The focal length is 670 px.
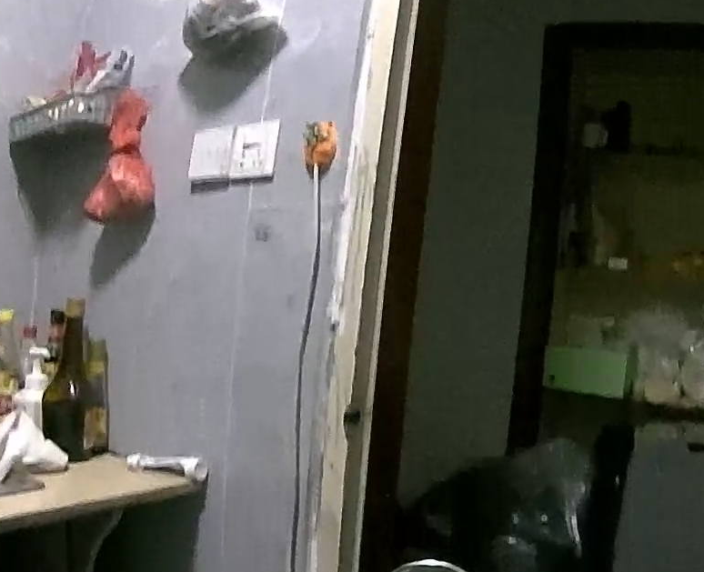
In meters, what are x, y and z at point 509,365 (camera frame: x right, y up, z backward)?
(0.467, -0.230, -1.951)

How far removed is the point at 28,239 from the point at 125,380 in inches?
16.34

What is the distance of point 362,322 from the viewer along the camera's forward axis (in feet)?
3.011

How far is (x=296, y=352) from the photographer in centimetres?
93.8

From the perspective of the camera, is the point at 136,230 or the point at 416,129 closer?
the point at 416,129

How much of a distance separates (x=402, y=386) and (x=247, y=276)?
0.283 meters

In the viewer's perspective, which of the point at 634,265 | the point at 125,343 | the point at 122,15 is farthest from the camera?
the point at 634,265

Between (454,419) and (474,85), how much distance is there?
3.547 ft

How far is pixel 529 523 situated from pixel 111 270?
114.2 cm

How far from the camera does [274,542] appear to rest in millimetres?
922

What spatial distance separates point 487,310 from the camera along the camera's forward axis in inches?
78.91

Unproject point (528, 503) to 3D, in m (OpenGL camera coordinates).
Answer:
(0.447, -0.546, -1.604)

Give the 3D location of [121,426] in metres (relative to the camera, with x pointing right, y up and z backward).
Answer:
(-0.407, -0.229, -1.113)

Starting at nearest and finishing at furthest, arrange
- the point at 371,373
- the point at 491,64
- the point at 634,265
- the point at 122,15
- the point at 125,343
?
the point at 371,373 → the point at 125,343 → the point at 122,15 → the point at 634,265 → the point at 491,64

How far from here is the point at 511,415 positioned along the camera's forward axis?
75.65 inches

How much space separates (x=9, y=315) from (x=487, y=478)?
4.072 ft

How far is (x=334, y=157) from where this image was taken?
3.103 ft

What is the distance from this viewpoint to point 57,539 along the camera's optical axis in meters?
0.938

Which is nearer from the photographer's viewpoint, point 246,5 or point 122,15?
point 246,5

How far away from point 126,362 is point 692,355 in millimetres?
1507

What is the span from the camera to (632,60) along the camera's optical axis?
1.974 m

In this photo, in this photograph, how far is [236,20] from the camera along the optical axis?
3.263 feet
